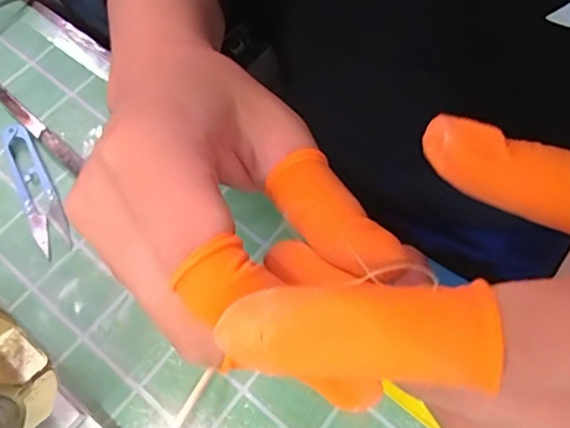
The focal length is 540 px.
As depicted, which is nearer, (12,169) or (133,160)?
(133,160)

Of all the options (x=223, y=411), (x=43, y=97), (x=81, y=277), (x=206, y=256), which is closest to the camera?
(x=206, y=256)

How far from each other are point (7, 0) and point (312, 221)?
397 millimetres

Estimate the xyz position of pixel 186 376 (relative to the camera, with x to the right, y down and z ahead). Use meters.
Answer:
(-0.058, 0.096, 0.323)

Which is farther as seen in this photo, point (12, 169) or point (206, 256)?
point (12, 169)

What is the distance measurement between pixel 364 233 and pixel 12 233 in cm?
28.9

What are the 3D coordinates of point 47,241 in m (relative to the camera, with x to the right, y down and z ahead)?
(-0.156, 0.018, 0.353)

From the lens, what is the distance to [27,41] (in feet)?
1.386

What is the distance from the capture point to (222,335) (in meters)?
0.119

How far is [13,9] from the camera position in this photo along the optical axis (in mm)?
434

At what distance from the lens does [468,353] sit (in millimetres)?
106

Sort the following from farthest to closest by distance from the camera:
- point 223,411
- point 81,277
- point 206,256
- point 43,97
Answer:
1. point 43,97
2. point 81,277
3. point 223,411
4. point 206,256

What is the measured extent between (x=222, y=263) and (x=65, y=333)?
0.782 feet

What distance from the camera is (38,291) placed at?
342 mm

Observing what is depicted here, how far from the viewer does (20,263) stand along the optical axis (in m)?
0.349

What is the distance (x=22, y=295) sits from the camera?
341mm

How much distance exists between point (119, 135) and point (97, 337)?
217 millimetres

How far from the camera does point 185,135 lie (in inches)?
5.91

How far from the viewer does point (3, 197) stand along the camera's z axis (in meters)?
0.369

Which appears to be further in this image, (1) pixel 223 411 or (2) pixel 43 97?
(2) pixel 43 97

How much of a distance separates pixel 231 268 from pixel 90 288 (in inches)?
9.37

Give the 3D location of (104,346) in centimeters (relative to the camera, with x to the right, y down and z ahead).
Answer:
(-10.9, 8.0, 32.9)

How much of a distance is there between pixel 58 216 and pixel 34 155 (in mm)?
52
